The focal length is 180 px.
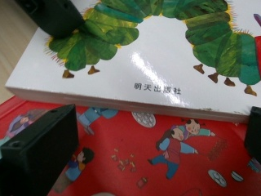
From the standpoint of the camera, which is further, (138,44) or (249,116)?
(138,44)

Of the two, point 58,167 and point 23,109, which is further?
point 23,109

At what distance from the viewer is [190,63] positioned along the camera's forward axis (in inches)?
4.01

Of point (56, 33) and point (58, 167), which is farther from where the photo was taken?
point (56, 33)

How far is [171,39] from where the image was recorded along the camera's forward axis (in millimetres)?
111

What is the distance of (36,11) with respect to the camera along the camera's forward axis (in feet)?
0.321

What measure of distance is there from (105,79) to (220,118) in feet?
0.219

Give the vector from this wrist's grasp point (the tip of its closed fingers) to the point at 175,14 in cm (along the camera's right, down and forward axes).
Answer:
(1.5, -6.5, 1.1)

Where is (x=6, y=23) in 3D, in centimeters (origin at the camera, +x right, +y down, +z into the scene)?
(-10.9, -6.6, 16.3)

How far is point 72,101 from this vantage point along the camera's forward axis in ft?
0.318

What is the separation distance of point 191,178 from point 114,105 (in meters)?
0.055

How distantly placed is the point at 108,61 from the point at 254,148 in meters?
0.087

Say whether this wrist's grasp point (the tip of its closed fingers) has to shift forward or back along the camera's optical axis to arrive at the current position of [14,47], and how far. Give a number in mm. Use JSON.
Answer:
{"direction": "forward", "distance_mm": 38}

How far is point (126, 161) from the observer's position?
0.092m

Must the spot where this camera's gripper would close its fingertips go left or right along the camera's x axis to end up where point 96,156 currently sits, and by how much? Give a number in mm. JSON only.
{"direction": "left", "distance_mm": 35}

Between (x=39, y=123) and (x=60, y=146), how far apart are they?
1.2cm

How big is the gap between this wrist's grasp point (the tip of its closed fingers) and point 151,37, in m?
0.045

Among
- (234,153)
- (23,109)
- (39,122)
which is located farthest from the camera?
(23,109)

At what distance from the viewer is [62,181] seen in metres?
0.091

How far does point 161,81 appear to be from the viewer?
0.097 m

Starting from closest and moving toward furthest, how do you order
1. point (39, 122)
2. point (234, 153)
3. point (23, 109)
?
point (39, 122) → point (234, 153) → point (23, 109)

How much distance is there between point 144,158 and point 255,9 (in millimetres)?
124

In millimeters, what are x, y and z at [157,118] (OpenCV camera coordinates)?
(16, 12, 102)

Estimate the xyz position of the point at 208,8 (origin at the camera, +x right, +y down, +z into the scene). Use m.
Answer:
(0.057, -0.066, 0.125)

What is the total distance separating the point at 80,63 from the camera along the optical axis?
0.092 meters

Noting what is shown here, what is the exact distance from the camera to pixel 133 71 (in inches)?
3.96

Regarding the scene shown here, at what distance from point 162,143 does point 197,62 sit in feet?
0.169
